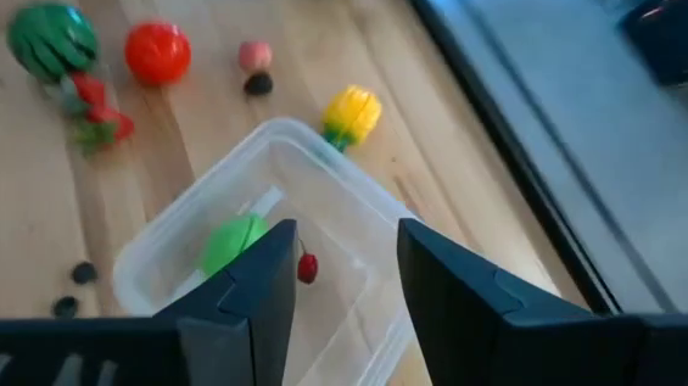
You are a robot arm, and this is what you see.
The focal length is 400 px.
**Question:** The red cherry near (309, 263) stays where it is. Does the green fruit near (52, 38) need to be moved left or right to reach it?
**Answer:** right

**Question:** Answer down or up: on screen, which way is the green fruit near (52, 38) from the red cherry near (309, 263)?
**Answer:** up

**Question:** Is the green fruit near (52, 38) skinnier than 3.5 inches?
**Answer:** yes

